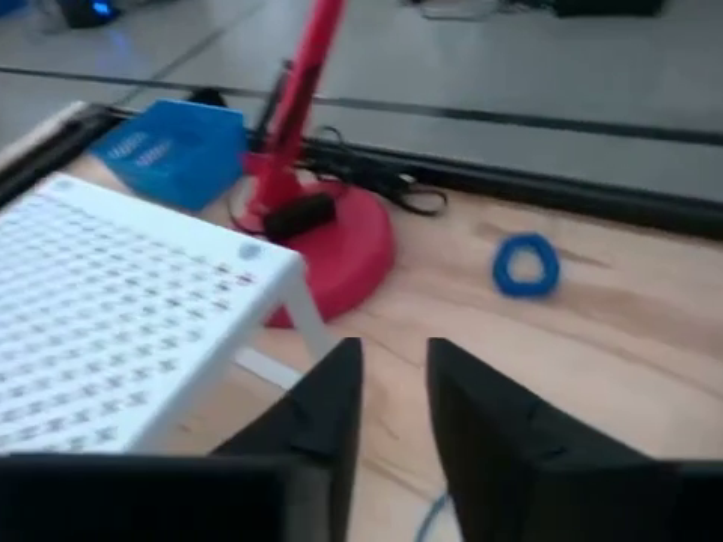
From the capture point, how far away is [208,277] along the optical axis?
219mm

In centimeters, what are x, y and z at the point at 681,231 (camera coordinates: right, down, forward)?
(22.7, -2.8, 35.2)

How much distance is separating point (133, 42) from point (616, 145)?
3820 mm

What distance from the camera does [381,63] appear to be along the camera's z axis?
2675mm

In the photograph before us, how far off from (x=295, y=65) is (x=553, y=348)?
26.6cm

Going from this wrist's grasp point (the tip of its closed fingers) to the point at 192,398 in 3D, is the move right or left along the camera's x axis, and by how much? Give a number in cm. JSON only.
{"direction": "left", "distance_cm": 7.2}

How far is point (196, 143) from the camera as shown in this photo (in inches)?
23.33

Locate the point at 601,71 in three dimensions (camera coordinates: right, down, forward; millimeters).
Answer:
(1040, -865, 2146)

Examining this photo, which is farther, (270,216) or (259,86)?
(259,86)

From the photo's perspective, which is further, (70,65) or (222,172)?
(70,65)

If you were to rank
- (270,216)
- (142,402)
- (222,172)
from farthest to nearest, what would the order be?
1. (222,172)
2. (270,216)
3. (142,402)

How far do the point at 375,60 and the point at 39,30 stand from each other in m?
4.04

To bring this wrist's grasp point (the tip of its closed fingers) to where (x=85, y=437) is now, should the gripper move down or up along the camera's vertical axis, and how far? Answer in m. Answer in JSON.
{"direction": "down", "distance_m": 0.042}

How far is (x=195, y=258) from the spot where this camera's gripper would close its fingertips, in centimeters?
15.2

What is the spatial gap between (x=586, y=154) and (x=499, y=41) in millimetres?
1105

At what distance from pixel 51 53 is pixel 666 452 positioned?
5275mm

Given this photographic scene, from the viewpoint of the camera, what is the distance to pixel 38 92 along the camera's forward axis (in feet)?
11.74

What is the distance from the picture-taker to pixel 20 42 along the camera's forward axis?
4.63 metres

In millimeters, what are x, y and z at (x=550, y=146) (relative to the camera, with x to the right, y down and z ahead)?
(701, -461, 1839)

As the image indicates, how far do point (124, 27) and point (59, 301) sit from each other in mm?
5018

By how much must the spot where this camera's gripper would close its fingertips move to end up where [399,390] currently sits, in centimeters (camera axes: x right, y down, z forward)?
(1.7, 5.8, 20.7)

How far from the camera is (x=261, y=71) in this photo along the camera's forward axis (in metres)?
3.01

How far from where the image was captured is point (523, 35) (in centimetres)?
254.1

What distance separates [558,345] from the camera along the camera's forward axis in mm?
315

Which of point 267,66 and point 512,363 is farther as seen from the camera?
point 267,66

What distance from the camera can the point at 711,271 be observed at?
328 millimetres

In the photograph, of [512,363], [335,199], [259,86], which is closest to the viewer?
[512,363]
